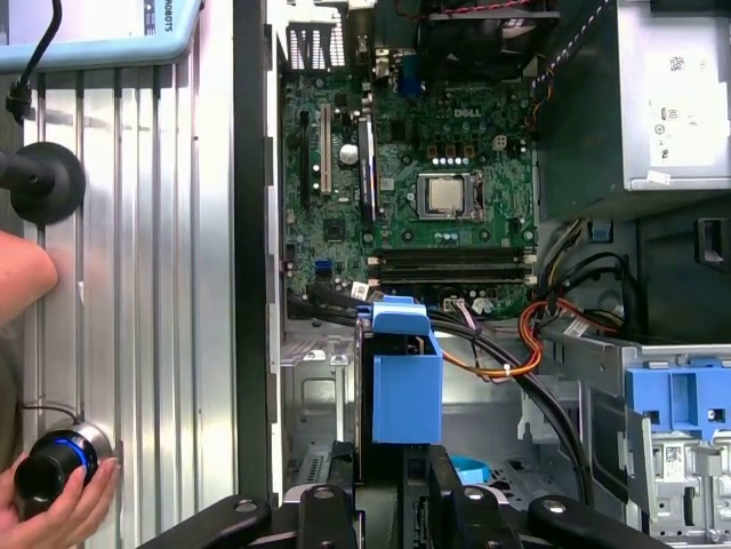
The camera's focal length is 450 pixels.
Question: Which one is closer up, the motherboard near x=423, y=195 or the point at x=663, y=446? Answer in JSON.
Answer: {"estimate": "point at x=663, y=446"}

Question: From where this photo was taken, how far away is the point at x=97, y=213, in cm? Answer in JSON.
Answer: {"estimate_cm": 45.7}

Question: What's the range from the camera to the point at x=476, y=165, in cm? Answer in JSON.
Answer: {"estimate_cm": 44.2}

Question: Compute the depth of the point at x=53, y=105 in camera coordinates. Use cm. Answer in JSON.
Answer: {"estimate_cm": 46.0}

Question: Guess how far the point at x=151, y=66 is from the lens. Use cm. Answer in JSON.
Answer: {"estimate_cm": 46.0}

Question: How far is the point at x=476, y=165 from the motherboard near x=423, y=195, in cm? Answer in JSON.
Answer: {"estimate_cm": 6.2}

